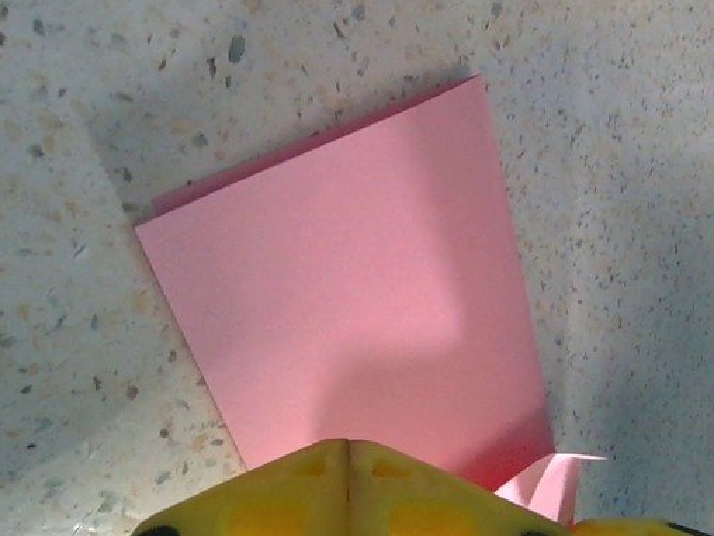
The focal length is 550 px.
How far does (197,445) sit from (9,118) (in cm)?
6.8

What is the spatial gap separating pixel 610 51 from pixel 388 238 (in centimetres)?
12.4

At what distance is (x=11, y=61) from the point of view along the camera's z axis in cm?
8.3

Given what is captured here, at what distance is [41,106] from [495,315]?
130 millimetres

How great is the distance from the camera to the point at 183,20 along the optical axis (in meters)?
0.100

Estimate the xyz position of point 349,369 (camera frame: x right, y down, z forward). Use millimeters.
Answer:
(-2, 25, 133)

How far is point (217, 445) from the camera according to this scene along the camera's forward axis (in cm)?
11.2

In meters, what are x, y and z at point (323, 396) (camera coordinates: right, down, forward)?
(-0.008, 0.030, 0.129)

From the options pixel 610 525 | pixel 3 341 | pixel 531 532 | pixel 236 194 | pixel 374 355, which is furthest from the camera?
pixel 610 525

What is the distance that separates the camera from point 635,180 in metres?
0.219

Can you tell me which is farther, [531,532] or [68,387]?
[68,387]

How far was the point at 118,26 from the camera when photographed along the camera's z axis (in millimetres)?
93

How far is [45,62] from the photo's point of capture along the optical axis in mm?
86

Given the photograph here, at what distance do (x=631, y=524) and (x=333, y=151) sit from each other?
0.548 feet

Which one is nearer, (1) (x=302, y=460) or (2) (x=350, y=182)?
(1) (x=302, y=460)

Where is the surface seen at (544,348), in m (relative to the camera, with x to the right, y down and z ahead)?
(0.064, 0.027, 0.188)

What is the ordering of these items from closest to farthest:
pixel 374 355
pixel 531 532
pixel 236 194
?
pixel 531 532
pixel 236 194
pixel 374 355

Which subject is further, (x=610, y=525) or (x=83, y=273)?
(x=610, y=525)

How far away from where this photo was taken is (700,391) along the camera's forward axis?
287mm

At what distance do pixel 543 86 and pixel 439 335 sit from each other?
86mm

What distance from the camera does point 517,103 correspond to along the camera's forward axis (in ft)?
0.545

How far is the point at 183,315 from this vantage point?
0.345ft

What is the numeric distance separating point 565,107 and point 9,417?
176mm
